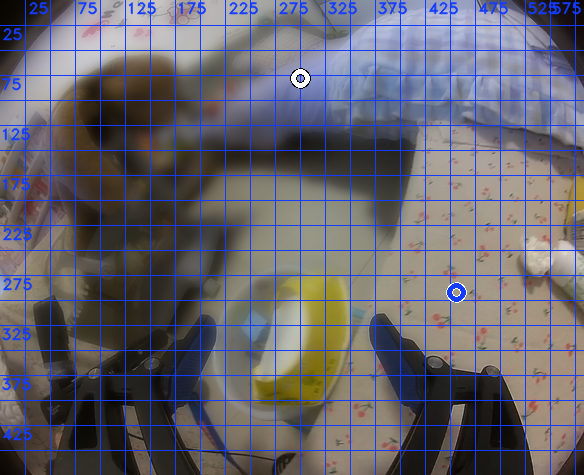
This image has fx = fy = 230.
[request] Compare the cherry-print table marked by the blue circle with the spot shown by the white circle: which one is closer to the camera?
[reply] The cherry-print table marked by the blue circle.
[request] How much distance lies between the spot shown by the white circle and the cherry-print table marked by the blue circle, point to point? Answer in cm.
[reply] About 67.2 centimeters.
